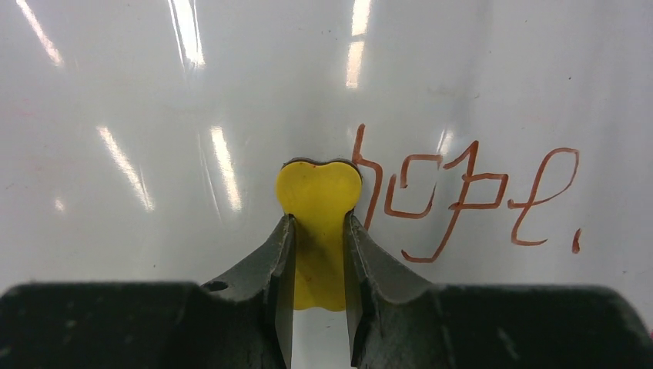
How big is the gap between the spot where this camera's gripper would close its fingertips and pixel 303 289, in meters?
0.033

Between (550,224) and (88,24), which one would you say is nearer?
(88,24)

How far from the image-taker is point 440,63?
0.490ft

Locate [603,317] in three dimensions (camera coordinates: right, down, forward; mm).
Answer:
(28, 13, 33)

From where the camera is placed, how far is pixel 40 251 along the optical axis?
0.535ft

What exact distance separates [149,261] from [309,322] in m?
0.091

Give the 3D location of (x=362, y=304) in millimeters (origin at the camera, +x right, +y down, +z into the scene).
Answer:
(9, 30, 84)

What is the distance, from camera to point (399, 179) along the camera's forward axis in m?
0.163

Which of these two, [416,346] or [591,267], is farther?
[591,267]

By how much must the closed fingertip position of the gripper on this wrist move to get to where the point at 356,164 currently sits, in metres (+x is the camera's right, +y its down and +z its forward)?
(0.017, -0.027, 0.011)

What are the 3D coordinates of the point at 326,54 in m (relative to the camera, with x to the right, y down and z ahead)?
(0.001, -0.058, 0.147)

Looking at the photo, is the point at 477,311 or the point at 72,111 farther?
the point at 72,111

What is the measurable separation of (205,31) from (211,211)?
8.2cm

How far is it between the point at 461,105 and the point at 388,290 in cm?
11.6

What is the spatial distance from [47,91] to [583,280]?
28.3 centimetres

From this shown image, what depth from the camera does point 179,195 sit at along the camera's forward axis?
0.534 feet

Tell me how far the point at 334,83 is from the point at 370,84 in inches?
0.63

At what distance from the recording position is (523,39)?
14.7 cm

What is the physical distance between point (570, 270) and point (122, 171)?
237 mm

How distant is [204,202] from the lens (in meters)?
0.164

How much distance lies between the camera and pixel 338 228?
0.147 metres

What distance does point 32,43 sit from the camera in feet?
0.460

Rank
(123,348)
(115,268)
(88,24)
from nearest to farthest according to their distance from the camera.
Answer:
(123,348)
(88,24)
(115,268)

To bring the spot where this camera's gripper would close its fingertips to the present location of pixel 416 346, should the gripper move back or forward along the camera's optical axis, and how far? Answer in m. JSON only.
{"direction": "back", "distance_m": 0.101}

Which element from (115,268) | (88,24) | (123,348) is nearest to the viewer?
(123,348)

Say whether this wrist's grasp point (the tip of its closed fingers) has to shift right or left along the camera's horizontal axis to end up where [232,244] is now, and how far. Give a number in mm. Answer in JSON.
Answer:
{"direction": "left", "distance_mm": 46}

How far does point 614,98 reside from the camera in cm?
15.6
